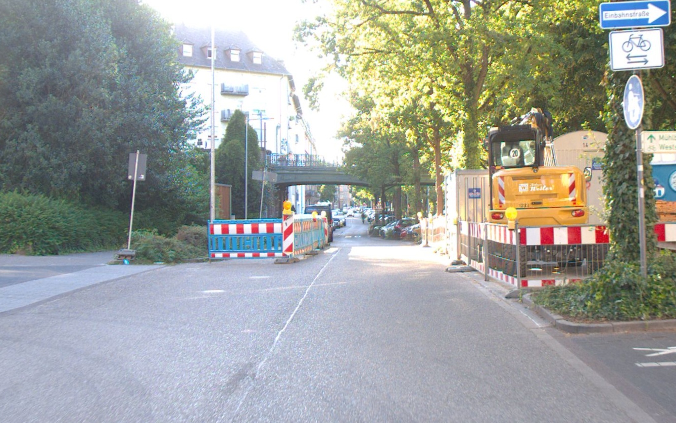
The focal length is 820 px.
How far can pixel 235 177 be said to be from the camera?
174 ft

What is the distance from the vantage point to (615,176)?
33.0ft

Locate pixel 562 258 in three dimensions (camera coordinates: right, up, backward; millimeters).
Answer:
(4248, -850, -15264)

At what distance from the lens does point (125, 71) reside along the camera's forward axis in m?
27.5

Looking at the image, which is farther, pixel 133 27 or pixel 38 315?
pixel 133 27

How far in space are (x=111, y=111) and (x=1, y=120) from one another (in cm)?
320

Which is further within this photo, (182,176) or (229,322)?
(182,176)

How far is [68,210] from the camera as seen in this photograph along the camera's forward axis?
24.4 meters

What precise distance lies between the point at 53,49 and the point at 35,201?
6104mm

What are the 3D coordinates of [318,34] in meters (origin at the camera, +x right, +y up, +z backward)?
(-0.60, 5.15, -24.85)

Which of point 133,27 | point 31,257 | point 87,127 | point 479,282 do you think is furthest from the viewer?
point 133,27

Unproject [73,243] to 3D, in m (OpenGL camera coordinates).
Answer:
(-7.92, -0.91, -24.98)

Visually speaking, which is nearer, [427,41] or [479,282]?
[479,282]

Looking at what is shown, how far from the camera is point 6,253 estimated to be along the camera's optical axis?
22.2 meters

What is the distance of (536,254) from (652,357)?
316 inches

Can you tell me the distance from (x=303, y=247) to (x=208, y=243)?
3310 millimetres

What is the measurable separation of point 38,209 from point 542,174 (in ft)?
46.8

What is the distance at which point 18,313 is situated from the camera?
1158 cm

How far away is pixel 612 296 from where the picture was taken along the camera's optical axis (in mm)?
9176

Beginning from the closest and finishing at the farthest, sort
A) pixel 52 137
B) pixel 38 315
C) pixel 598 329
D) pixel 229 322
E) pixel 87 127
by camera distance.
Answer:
pixel 598 329 < pixel 229 322 < pixel 38 315 < pixel 87 127 < pixel 52 137

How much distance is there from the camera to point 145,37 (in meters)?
31.1

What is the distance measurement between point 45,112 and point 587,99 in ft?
61.6

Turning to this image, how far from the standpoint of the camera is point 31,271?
17.7m
